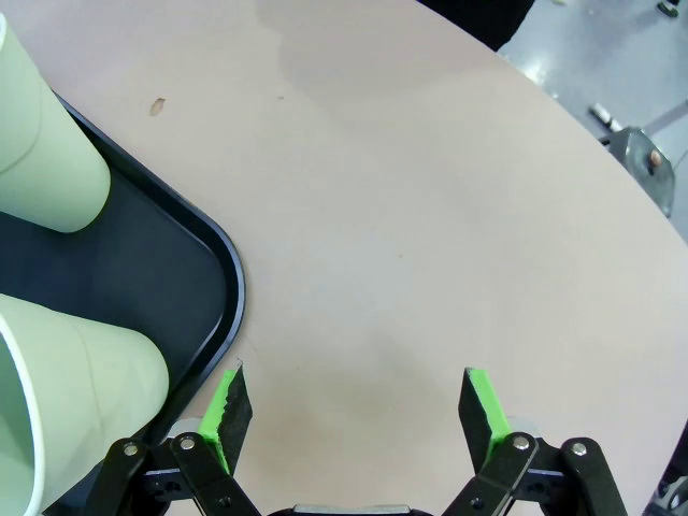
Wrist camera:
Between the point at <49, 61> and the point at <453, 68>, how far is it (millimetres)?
As the crow flies, the point at <453, 68> to the point at <49, 61> is 376 mm.
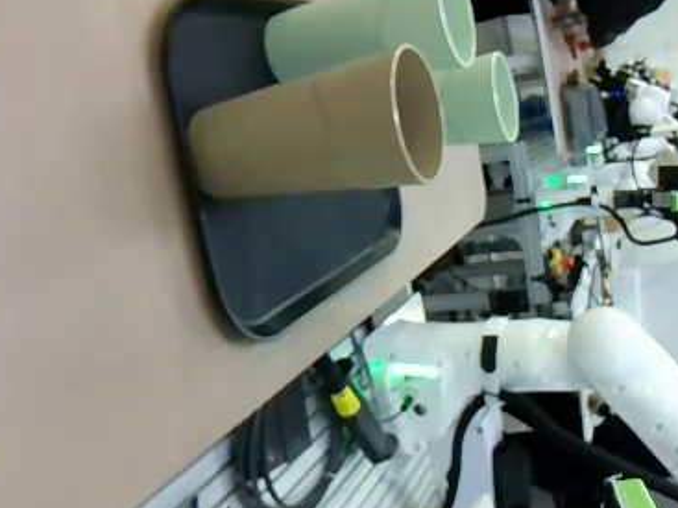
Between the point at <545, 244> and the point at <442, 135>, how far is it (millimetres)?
As the crow flies, the point at <442, 135> to the point at <545, 244> is 1980 mm.
